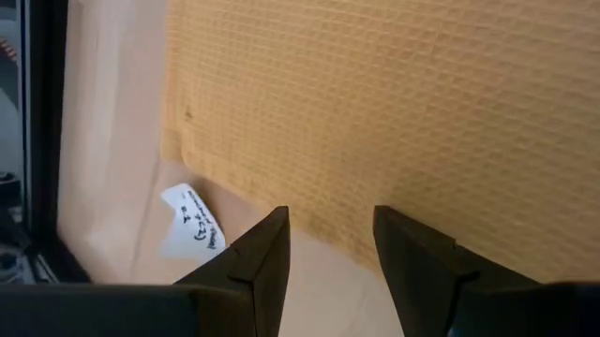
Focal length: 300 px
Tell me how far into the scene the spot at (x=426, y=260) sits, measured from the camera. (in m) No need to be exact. 0.07 metres
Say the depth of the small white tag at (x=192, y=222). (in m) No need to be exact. 0.17 metres
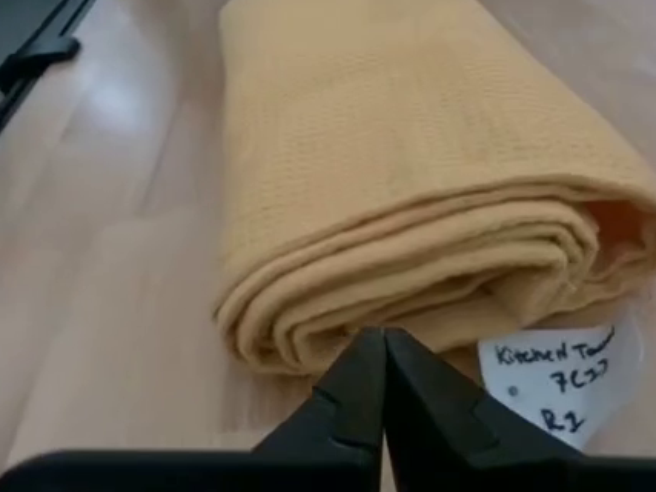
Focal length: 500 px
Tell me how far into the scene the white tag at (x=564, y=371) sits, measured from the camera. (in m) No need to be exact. 0.13 metres
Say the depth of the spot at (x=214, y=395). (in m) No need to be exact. 0.15 metres
